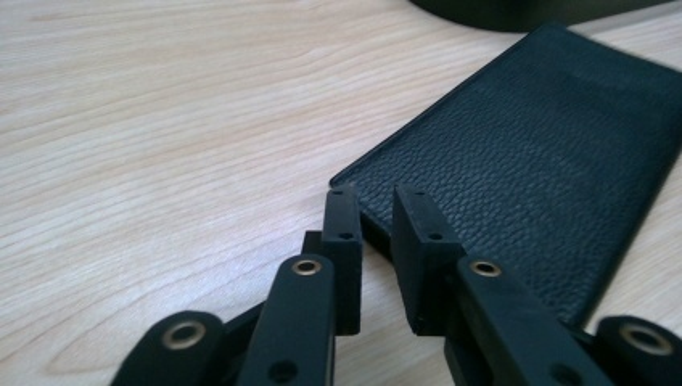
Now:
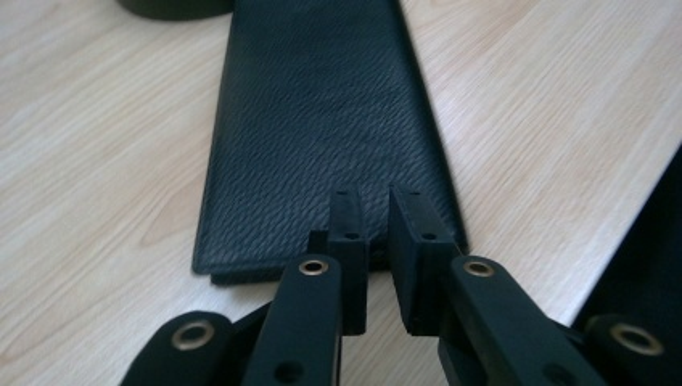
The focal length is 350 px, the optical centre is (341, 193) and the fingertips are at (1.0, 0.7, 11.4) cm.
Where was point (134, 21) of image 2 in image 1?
[414, 9]
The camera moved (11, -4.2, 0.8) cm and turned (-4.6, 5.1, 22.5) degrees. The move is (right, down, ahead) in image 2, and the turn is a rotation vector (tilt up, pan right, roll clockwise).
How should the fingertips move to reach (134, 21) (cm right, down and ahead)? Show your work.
Match in image 1: (414, 9)
Lens distortion: small
Without the rotation = (414, 9) rotated by (4.6, -5.1, -22.5) degrees = (301, -36)
Parallax in x = 301 − 134 = 167 px
Pixels from centre = 301 − 341 = -40 px
Depth = (focal length × move right − pixels from centre × move ahead) / parallax = (350 × 11 − (-40) × 0.8) / 167 = (3850 − (-32)) / 167 = 3882 / 167 = 23.2 cm
Right of the camera ≈ -13.9 cm
Down from the camera ≈ -11.5 cm
From the fingertips = (right, down, depth) − fingertips = (-13.9, -11.5, 23.2) − (1.0, 0.7, 11.4) = (-14.9, -12.2, 11.8) cm
Between the fingers? no
